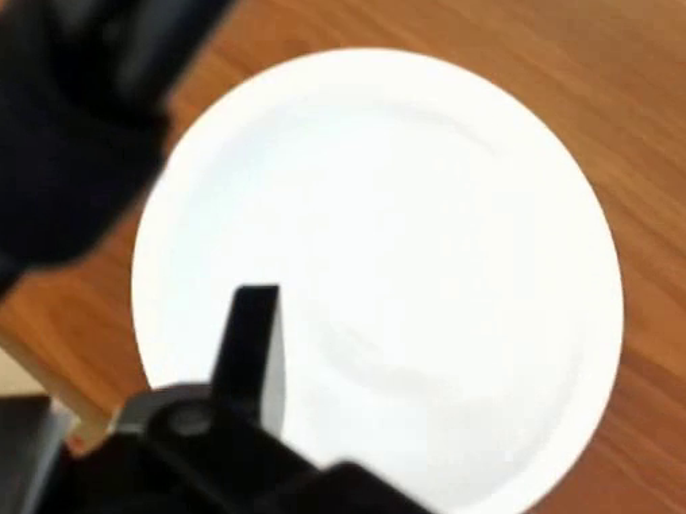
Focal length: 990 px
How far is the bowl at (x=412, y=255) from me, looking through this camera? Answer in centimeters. 47.5
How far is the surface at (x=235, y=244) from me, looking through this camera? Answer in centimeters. 47.2
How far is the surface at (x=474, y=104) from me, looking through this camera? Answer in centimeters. 40.6
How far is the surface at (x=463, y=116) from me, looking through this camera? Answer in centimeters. 41.7
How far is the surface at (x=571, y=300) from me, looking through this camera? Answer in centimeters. 40.7
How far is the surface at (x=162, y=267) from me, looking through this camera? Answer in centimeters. 43.9
